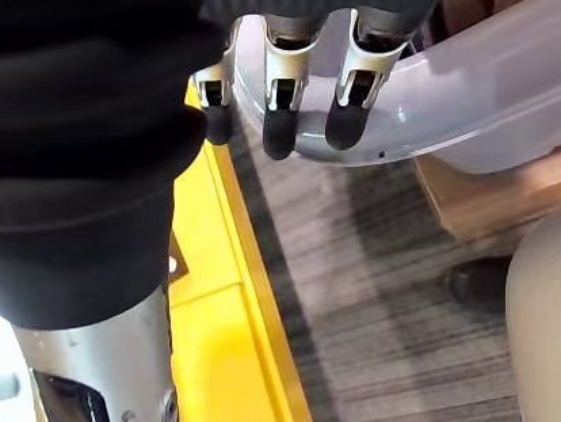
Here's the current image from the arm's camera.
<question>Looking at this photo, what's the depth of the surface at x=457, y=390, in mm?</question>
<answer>565 millimeters</answer>
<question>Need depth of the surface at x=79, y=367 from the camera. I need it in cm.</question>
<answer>7 centimeters</answer>
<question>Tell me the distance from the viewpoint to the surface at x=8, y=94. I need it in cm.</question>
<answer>4 centimeters</answer>
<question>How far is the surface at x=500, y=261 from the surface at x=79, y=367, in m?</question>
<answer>0.58 meters</answer>
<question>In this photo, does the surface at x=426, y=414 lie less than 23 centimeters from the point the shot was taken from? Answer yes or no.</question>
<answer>no</answer>
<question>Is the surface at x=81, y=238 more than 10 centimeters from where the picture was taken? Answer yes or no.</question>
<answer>no</answer>
